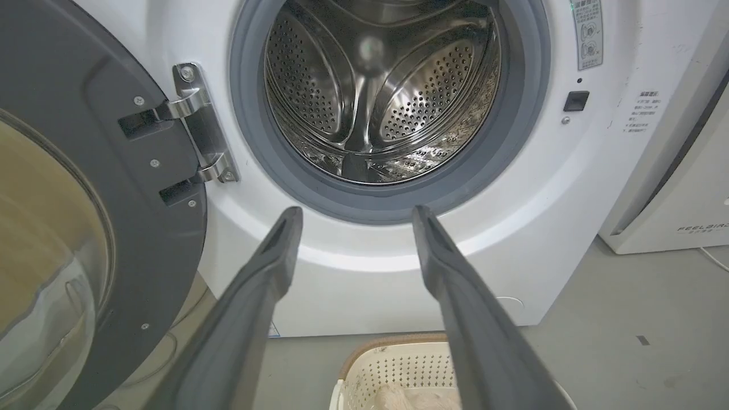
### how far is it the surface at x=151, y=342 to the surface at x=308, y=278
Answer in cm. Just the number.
21.1

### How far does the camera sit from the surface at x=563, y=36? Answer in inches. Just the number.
10.3

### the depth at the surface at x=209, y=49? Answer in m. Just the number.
0.271

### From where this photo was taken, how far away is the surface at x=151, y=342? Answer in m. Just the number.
0.325

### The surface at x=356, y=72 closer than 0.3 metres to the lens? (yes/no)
No

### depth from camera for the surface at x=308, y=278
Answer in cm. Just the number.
44.8

